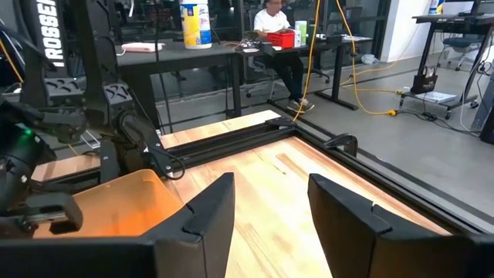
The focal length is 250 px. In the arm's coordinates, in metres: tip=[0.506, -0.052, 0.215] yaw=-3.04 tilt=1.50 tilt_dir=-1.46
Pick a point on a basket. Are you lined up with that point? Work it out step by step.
Basket: at (127, 200)
Spot straight below the gripper: below the image
Offset right in the image ≈ -0.224 m
Offset up in the image ≈ 0.227 m
Image right, in the arm's axes = (cos(yaw), sin(yaw)) = (cos(-3.04), sin(-3.04)) = (-0.995, -0.101)
Image up, in the arm's axes = (-sin(yaw), cos(yaw)) = (0.101, -0.995)
Move = offset right × image right + offset up × image up = -0.224 × (-0.995, -0.101) + 0.227 × (0.101, -0.995) = (0.246, -0.203) m
Target = tip + move = (0.506, -0.052) + (0.246, -0.203) = (0.752, -0.255) m
Length of the move = √(0.246² + (-0.203)²) = 0.319 m
Lined up (within 0.02 m)? 0.319 ≥ 0.02, so no
